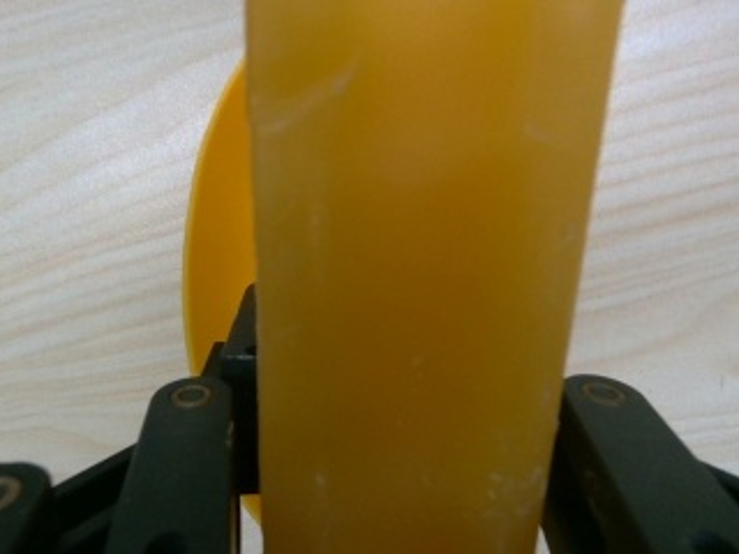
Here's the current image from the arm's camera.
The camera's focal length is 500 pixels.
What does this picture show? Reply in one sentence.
A black robotic gripper holds a long, translucent amber-orange object above a rounded yellow-orange item on a pale surface with a wood-like grain.
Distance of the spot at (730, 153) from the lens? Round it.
16 centimeters
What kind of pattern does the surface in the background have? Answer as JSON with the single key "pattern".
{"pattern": "wood grain"}
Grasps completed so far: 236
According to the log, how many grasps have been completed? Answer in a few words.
236 grasps
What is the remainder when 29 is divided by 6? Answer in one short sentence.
The remainder is 5.
